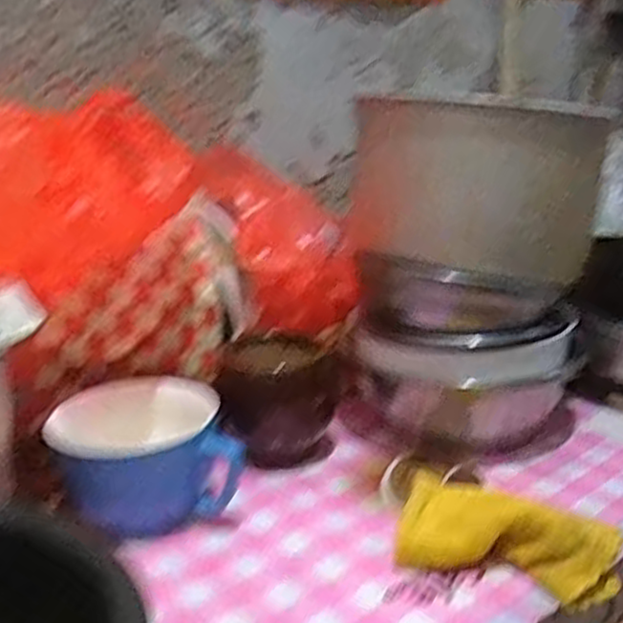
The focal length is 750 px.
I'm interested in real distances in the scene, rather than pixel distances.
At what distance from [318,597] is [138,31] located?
0.673 m

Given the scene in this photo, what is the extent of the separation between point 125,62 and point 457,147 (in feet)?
1.608

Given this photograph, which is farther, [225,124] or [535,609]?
[225,124]

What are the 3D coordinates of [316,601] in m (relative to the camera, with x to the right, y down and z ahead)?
(0.003, 0.185, 0.473)

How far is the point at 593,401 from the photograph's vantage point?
28.53 inches

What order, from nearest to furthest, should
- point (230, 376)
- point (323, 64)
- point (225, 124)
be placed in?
point (230, 376), point (225, 124), point (323, 64)

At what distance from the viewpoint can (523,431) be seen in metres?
0.654

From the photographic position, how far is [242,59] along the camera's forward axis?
976 millimetres

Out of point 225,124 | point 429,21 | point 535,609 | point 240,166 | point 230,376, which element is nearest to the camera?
point 535,609

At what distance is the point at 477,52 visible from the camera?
1.220m

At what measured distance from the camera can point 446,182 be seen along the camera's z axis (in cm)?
55.2

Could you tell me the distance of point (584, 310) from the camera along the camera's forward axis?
0.693 m

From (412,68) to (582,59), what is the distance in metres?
0.485

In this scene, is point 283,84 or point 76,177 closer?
point 76,177

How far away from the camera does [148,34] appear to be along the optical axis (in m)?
0.894

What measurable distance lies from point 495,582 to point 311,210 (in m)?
0.422

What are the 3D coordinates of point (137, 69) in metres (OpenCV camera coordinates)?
(-0.195, -0.273, 0.891)

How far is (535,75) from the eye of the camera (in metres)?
1.416

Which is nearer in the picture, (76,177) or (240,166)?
(76,177)

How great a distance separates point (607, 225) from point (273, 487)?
457 millimetres

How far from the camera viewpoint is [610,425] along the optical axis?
0.688 meters

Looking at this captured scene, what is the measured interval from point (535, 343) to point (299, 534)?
0.242 metres

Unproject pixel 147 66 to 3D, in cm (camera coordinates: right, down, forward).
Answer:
(-18.5, -27.9, 89.7)
